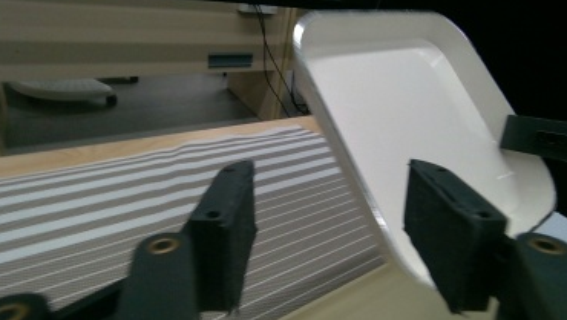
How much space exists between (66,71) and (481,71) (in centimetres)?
135.6

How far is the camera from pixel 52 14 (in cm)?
109.0

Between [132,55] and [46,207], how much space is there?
112.8cm

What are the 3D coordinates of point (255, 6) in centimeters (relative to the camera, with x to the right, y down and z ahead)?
(-11.4, -62.9, 138.1)

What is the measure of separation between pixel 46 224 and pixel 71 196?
0.037 m

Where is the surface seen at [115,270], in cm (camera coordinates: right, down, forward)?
(-13.1, 8.6, 26.2)

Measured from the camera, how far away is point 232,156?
419 millimetres

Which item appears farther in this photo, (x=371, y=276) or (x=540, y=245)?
(x=371, y=276)

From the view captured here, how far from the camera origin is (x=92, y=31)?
1.171 m

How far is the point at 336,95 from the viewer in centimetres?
20.7

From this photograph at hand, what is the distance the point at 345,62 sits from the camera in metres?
0.222

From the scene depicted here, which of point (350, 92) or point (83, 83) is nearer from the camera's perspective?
point (350, 92)

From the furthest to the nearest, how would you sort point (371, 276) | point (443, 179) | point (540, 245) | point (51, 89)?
point (51, 89) → point (371, 276) → point (443, 179) → point (540, 245)

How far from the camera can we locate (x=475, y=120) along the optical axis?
232 millimetres

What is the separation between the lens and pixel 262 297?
0.259 meters

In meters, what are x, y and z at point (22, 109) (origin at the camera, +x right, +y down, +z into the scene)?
(-1.224, -0.236, 1.605)

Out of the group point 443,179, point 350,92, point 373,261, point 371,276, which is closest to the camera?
point 443,179

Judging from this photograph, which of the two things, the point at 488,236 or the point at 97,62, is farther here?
the point at 97,62

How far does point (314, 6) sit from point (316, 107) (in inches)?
45.30

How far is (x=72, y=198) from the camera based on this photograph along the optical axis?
1.050 feet

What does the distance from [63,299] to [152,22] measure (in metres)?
1.218

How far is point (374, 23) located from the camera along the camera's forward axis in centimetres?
22.8

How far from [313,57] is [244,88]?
1.823 m
